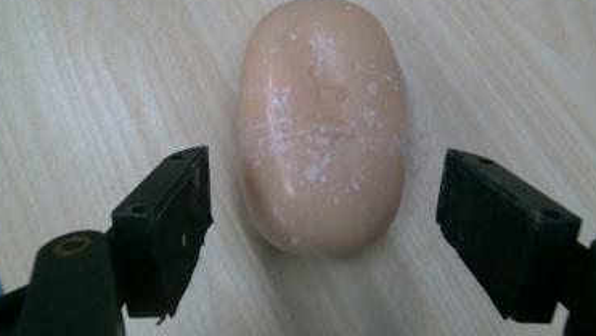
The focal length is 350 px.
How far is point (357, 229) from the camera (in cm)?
11.1
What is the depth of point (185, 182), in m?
0.078
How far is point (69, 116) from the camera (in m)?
0.138
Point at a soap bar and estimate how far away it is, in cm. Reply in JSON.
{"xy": [320, 118], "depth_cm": 11.2}
